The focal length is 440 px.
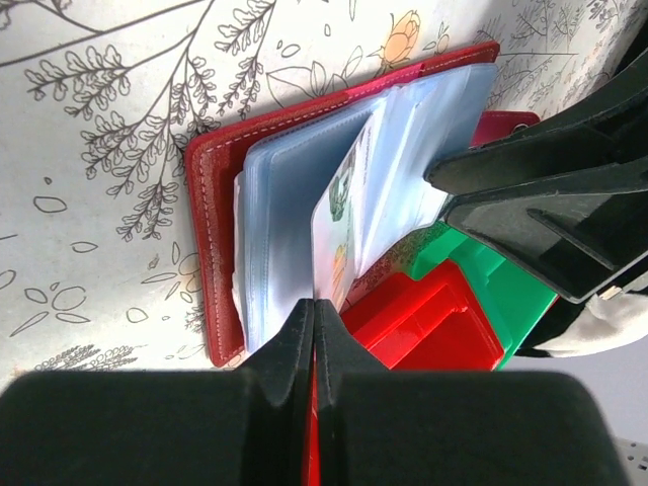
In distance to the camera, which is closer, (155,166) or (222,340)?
(155,166)

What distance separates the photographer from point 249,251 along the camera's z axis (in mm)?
137

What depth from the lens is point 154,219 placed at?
118 mm

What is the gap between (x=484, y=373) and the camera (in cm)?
3.4

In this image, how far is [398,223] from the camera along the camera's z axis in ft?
0.734

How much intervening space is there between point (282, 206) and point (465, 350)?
18.2 cm

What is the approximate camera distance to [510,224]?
193 mm

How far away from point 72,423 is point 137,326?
11.3 centimetres

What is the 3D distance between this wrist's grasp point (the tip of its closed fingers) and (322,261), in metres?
0.018

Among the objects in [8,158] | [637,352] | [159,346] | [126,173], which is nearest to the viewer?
[8,158]

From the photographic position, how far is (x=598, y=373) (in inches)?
33.16

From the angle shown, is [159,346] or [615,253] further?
[615,253]

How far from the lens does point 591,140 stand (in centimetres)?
20.8

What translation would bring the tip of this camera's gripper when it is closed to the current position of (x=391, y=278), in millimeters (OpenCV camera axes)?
(45, 2, 125)

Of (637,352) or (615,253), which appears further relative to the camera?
(637,352)

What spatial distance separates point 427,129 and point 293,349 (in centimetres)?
13.2

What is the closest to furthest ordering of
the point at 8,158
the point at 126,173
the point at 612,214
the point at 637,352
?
the point at 8,158, the point at 126,173, the point at 612,214, the point at 637,352

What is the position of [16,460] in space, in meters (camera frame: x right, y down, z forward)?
(-0.021, 0.015, 0.030)

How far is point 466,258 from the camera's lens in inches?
10.20

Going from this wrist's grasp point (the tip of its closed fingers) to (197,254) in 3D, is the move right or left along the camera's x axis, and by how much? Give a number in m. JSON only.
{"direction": "left", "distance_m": 0.038}

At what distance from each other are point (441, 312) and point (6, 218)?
0.208 metres

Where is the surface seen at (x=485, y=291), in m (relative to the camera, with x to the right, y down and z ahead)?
(0.096, 0.029, 0.259)

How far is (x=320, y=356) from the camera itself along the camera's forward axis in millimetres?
92

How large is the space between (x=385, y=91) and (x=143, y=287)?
0.345 feet

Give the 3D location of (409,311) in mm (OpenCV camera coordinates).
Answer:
(45, 36, 231)

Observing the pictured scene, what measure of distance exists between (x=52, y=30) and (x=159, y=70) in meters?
0.022

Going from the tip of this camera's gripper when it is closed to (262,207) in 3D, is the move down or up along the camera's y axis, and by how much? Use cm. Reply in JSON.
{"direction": "up", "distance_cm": 3.1}
